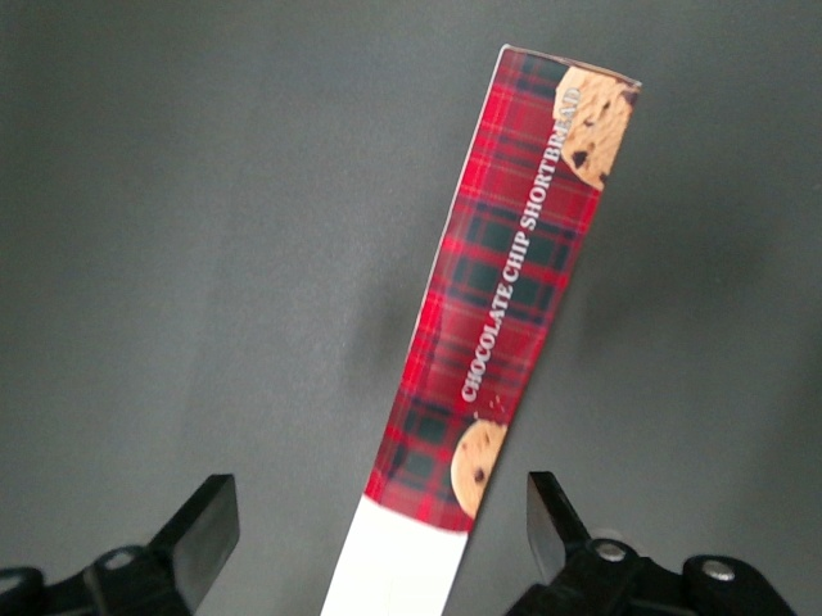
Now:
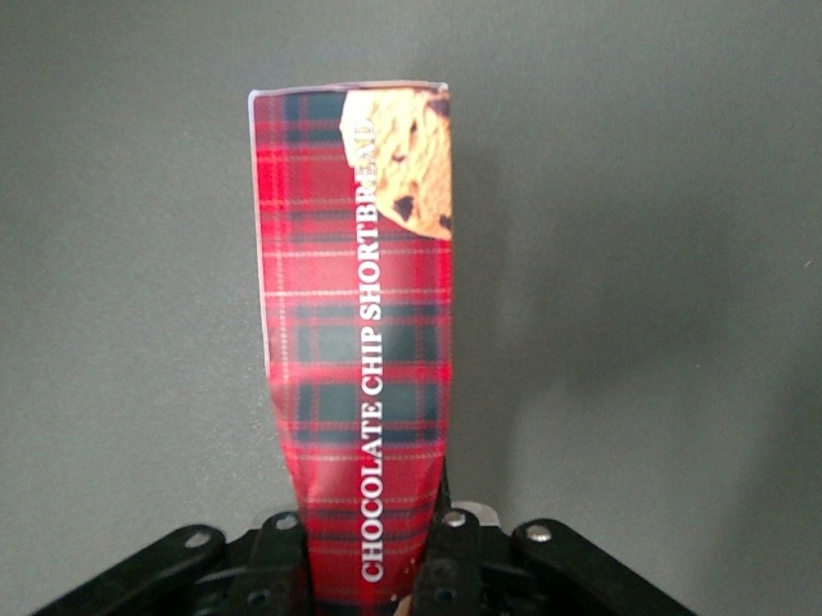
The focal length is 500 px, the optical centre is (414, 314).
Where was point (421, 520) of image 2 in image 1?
moved
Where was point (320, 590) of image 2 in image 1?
on the gripper
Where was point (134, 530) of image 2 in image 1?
[241, 422]
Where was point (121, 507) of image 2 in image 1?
[230, 404]
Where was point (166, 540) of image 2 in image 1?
on the gripper
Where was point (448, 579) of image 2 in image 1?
on the gripper
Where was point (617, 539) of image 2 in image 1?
[638, 427]
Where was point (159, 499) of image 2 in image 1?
[261, 397]
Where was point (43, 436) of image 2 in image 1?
[168, 347]
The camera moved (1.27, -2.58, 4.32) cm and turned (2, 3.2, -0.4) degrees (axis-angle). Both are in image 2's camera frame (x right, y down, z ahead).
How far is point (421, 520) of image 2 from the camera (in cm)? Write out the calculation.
Same point in image 1: it moved, so can't triangulate
Estimated depth ≈ 10.8 cm
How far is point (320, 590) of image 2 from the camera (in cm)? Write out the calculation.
Same point in image 1: it moves with the camera, so can't triangulate
Estimated depth ≈ 10.9 cm
